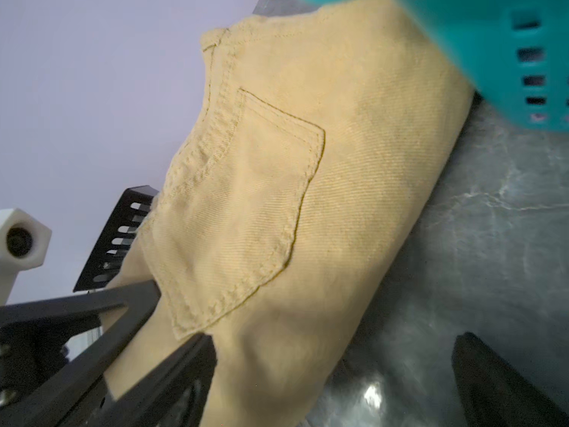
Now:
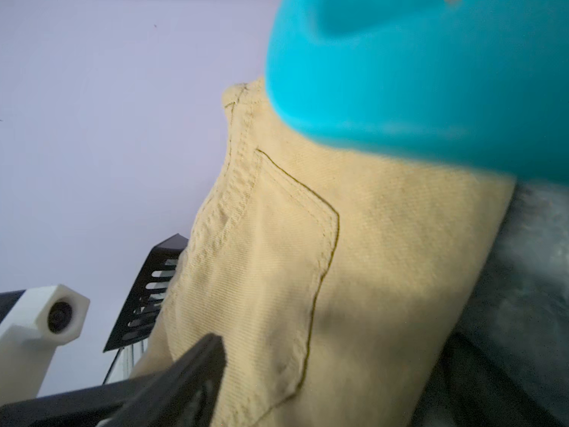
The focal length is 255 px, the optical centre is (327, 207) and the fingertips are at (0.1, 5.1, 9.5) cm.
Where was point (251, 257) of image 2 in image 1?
[234, 186]
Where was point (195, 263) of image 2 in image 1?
[174, 193]
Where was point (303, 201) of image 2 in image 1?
[289, 128]
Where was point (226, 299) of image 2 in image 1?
[207, 221]
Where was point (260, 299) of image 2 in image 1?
[245, 215]
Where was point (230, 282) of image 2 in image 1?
[212, 207]
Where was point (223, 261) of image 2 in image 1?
[204, 190]
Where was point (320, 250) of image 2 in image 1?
[307, 164]
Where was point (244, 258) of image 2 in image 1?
[226, 188]
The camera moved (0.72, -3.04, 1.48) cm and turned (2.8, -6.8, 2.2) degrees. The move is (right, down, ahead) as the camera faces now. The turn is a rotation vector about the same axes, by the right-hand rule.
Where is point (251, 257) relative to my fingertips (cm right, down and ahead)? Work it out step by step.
Match in image 1: (234, 186)
Lens distortion: small, but non-square pixels can throw off triangulation
Depth ≈ 14.6 cm
Right of the camera ≈ -4.3 cm
Down from the camera ≈ 2.7 cm
From the fingertips = (right, down, depth) - fingertips = (-4.3, 2.7, 14.6) - (0.1, 5.1, 9.5) = (-4.4, -2.4, 5.1) cm
Would the fingertips close on that exact spot? no
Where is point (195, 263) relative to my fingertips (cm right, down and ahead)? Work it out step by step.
Match in image 1: (174, 193)
Lens distortion: small, but non-square pixels can throw off triangulation
Depth ≈ 16.7 cm
Right of the camera ≈ -8.7 cm
Down from the camera ≈ 3.4 cm
From the fingertips = (right, down, depth) - fingertips = (-8.7, 3.4, 16.7) - (0.1, 5.1, 9.5) = (-8.8, -1.7, 7.2) cm
Would the fingertips close on that exact spot? no
